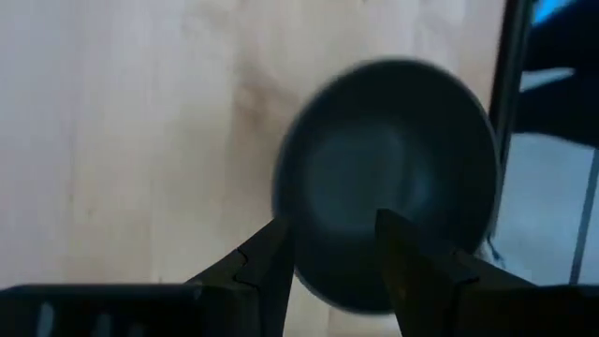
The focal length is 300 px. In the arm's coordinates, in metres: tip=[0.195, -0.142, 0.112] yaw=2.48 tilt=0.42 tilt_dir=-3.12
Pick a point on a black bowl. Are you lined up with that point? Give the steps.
Black bowl: at (388, 178)
Spot straight below the gripper: (260, 183)
Offset right in the image ~ 0.101 m
Offset up in the image ~ 0.002 m
Image right, in the arm's axes = (cos(yaw), sin(yaw)) = (cos(2.48), sin(2.48)) = (-0.789, 0.614)
Image up, in the arm's axes = (-sin(yaw), cos(yaw)) = (-0.614, -0.789)
Move = offset right * image right + offset up * image up = 0.101 * (-0.789, 0.614) + 0.002 * (-0.614, -0.789) = (-0.081, 0.060) m
Goal = tip + move = (0.195, -0.142) + (-0.081, 0.060) = (0.114, -0.082) m
Length of the move = sqrt((-0.081)**2 + 0.060**2) = 0.101 m
Lined up (within 0.02 m)? 0.101 >= 0.02, so no
